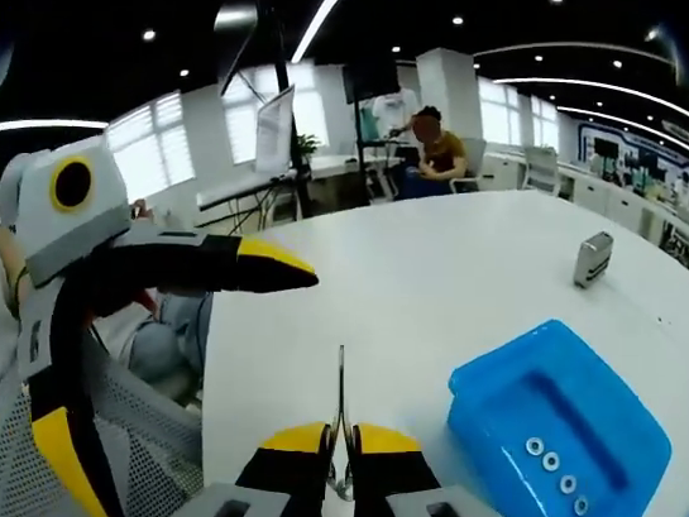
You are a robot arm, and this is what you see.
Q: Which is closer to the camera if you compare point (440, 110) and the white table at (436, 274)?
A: the white table at (436, 274)
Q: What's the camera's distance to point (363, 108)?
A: 1655 millimeters
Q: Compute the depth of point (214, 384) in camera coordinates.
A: 216 millimeters
